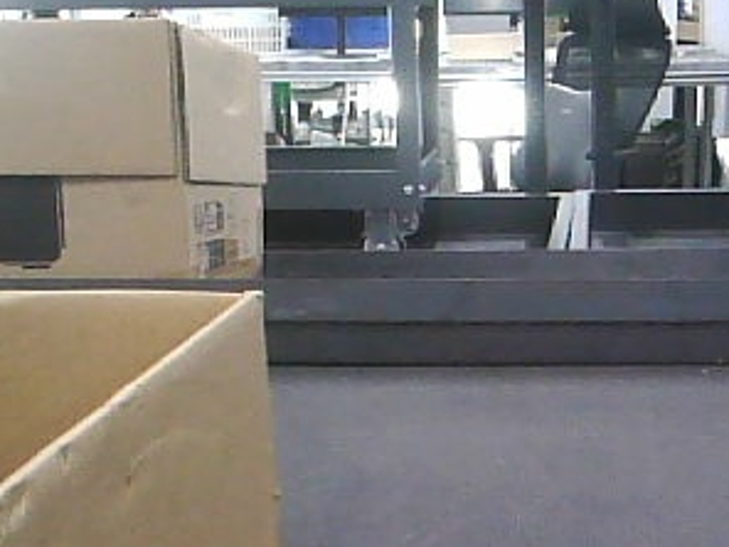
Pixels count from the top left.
<question>From the camera, how far is the spot at pixel (x=442, y=240)? Use a full sentence.</question>
<answer>From where the picture was taken, the spot at pixel (x=442, y=240) is about 183.1 cm away.</answer>
<question>nearer the camera? the spot at pixel (x=644, y=412) or the spot at pixel (x=370, y=528)
Use a full sentence.</question>
<answer>Of the two, the spot at pixel (x=644, y=412) and the spot at pixel (x=370, y=528), the one nearest the camera is the spot at pixel (x=370, y=528).</answer>
<question>How much distance separates the camera from the spot at pixel (x=87, y=491)? Use a full sentence.</question>
<answer>From where the picture was taken, the spot at pixel (x=87, y=491) is about 37.2 cm away.</answer>
<question>Report the depth value at the spot at pixel (x=479, y=501). Use a full sentence.</question>
<answer>In camera coordinates, the spot at pixel (x=479, y=501) has a depth of 78.3 cm.</answer>
